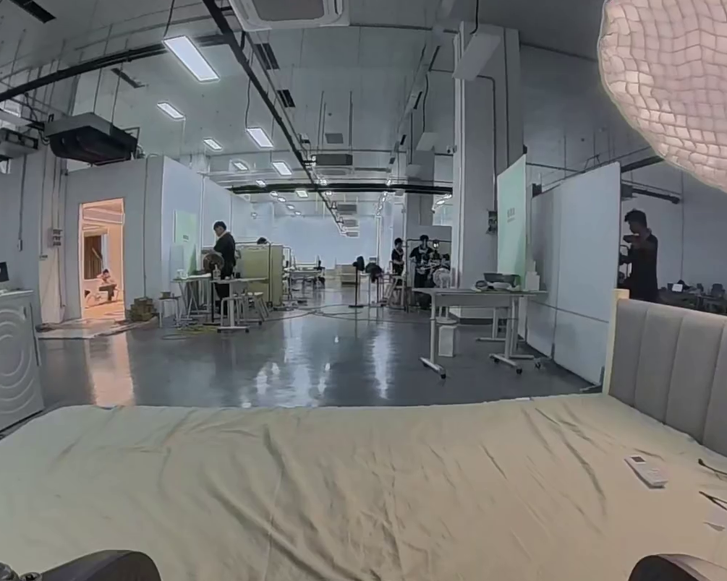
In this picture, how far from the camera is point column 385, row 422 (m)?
1.101 m

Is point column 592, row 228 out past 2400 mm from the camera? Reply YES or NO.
YES

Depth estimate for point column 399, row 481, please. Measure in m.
0.768 m

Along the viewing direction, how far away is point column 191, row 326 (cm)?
610.3 cm

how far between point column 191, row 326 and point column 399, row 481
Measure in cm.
601.1 cm

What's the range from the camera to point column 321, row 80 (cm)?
779.4 cm

